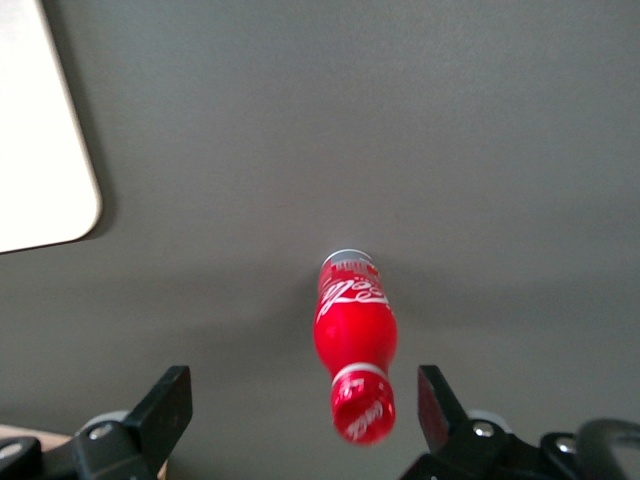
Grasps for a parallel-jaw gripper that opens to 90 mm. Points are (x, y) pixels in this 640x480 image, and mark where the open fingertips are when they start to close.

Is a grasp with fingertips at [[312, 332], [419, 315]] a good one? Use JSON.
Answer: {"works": false, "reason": "slips"}

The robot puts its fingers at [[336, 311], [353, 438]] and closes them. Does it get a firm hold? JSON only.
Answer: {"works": true}

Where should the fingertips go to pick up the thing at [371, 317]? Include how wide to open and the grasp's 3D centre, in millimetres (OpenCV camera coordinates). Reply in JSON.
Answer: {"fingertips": [[304, 369], [408, 352]], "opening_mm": 49, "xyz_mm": [15, 56, 180]}

